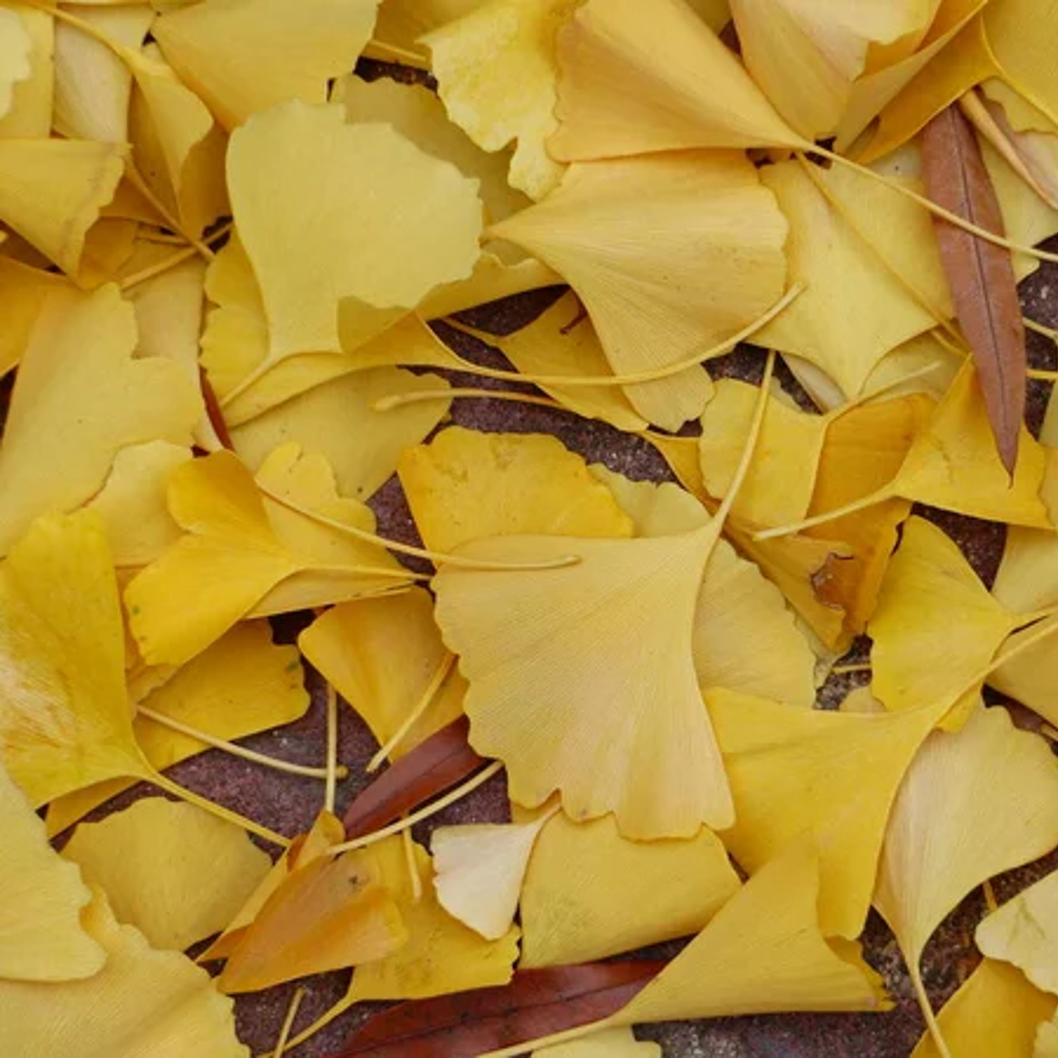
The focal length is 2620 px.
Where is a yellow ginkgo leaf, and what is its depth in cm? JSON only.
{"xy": [586, 692], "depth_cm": 52.3}
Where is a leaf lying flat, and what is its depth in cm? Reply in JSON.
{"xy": [979, 271], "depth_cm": 53.8}
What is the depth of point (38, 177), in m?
0.515
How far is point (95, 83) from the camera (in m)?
0.533
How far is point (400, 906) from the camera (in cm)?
52.9
